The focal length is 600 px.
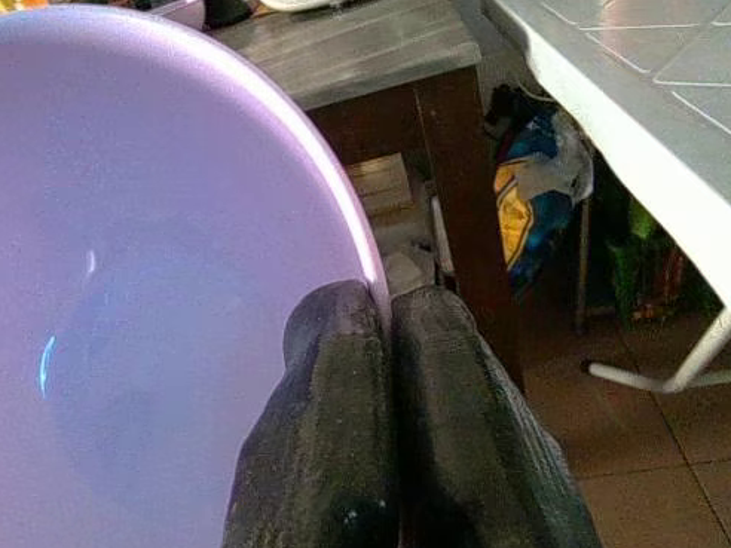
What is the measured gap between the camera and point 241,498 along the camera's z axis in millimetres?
60

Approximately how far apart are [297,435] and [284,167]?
57 millimetres

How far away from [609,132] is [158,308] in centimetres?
32.2

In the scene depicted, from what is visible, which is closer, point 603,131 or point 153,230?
point 153,230

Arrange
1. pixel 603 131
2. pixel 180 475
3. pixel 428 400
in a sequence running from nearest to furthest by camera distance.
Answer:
pixel 428 400, pixel 180 475, pixel 603 131

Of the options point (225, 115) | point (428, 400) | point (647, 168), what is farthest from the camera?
point (647, 168)

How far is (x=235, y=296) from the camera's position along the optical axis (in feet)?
0.45

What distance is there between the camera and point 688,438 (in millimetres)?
992

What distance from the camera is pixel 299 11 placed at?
36.27 inches

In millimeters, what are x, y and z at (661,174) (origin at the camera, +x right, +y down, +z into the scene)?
(147, -50, 310)

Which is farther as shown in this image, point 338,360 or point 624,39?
point 624,39

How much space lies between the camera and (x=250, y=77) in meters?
0.10

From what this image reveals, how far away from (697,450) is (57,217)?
106.1 cm

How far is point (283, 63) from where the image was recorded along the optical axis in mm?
732

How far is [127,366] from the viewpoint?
5.67 inches

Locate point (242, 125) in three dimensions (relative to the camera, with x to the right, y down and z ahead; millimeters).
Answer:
(-23, -27, 109)

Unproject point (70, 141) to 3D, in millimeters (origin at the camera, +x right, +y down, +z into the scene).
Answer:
(-65, -29, 128)

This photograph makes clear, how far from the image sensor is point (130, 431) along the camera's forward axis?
0.466ft

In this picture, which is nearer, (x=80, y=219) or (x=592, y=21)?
(x=80, y=219)

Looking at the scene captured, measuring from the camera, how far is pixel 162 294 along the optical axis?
14.2 cm

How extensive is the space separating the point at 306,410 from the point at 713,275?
0.836 ft

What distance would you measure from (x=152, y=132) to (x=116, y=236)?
32mm

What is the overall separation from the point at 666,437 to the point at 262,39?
0.89m
